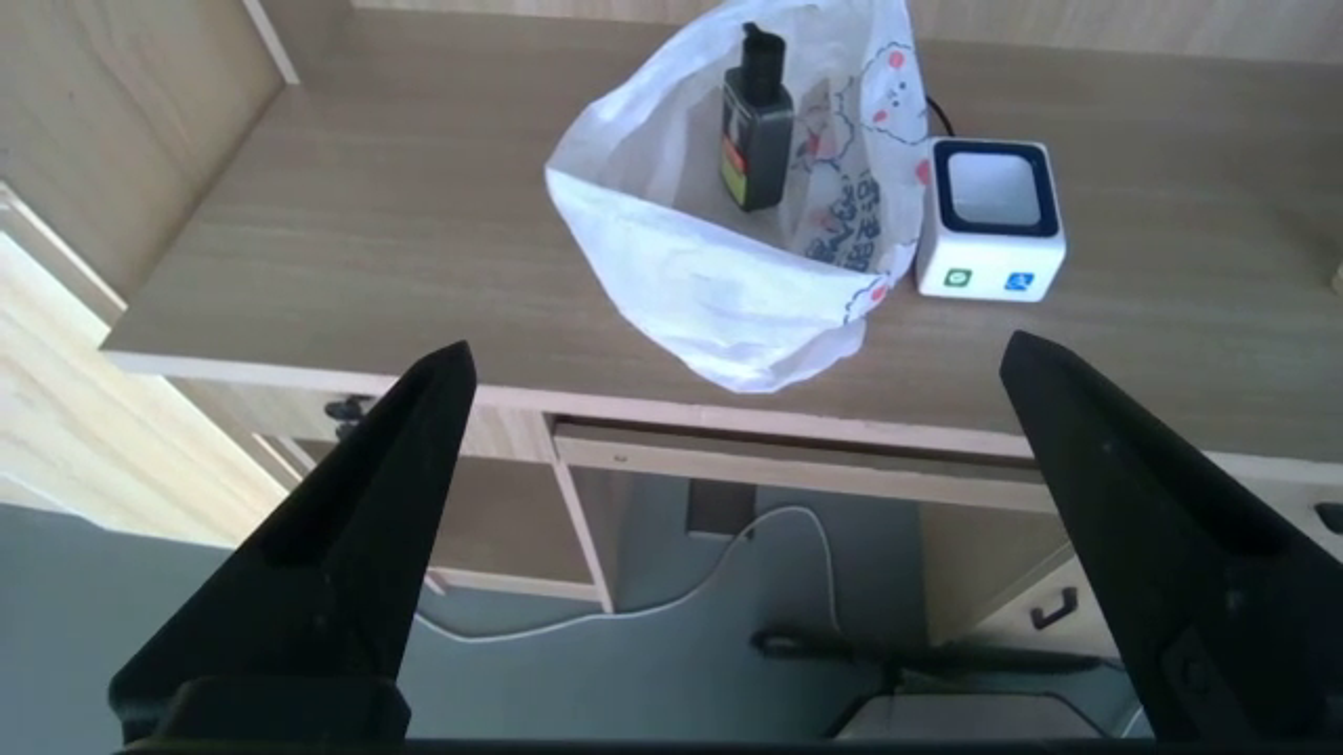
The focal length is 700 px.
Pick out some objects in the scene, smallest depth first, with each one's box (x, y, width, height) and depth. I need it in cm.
white plastic bag: [546, 0, 384, 392]; 43.6 cm
white square device: [917, 138, 149, 164]; 49.5 cm
black bottle: [722, 23, 71, 189]; 50.6 cm

